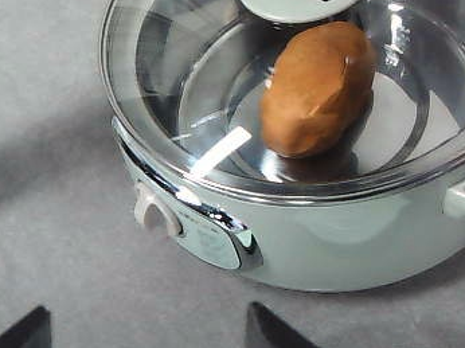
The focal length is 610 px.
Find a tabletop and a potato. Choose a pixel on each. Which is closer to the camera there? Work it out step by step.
Tabletop: pixel (12, 35), depth ≈ 60.3 cm
Potato: pixel (320, 88), depth ≈ 35.0 cm
Depths: 35.0 < 60.3
Closer to the camera: potato
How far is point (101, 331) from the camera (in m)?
0.423
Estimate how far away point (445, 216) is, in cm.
29.9
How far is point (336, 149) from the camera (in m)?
0.389
